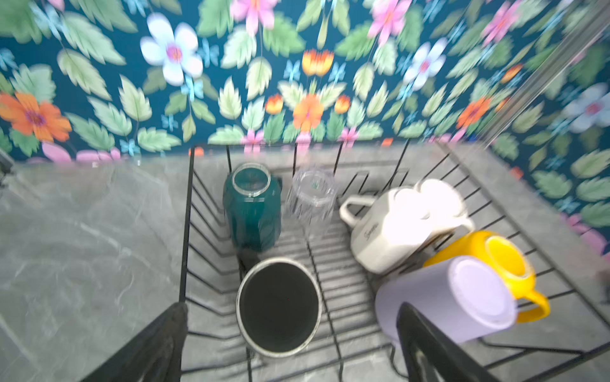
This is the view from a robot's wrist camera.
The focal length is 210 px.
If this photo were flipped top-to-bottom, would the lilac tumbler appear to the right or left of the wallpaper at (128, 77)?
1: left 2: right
2
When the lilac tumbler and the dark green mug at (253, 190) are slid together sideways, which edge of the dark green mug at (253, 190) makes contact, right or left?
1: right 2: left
1
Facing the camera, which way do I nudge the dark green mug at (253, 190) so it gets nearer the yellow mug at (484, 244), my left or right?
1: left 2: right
1
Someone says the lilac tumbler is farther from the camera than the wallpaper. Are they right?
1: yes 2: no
2
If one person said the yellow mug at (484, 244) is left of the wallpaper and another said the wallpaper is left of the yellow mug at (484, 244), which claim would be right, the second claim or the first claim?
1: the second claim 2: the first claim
1
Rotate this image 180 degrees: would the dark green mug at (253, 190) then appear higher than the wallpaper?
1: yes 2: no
1
